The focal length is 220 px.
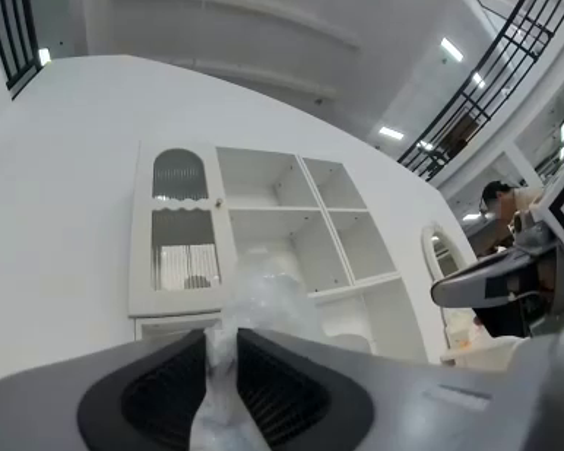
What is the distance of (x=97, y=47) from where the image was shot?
2.235m

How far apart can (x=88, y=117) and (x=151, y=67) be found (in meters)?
0.959

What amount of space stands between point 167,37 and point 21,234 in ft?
15.133

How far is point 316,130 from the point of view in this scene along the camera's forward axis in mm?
1836

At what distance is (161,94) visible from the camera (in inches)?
50.62

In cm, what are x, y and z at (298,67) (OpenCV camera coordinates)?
(54.3, -355.1, 448.5)

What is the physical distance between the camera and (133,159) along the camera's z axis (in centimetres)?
89.1

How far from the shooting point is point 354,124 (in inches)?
224.28

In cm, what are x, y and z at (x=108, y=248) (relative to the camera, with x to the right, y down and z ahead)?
(-63.1, 9.1, 64.8)

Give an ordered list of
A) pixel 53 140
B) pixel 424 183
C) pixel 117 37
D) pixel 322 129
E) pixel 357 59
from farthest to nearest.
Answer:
pixel 357 59, pixel 117 37, pixel 424 183, pixel 322 129, pixel 53 140

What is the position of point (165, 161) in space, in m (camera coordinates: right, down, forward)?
(-0.396, -0.230, 0.677)

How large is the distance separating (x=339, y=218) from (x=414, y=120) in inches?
239.65

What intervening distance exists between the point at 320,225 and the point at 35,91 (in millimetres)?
2194

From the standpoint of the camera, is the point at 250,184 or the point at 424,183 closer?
the point at 250,184

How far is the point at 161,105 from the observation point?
3.961 feet

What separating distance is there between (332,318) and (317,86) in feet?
18.188

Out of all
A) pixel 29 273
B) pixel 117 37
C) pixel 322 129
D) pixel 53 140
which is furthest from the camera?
pixel 117 37

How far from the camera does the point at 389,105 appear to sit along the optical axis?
506.0 cm

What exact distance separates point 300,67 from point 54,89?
15.980ft

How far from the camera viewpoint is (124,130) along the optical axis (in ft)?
3.166

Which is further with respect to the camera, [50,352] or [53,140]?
[53,140]

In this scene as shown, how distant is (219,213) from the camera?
657mm
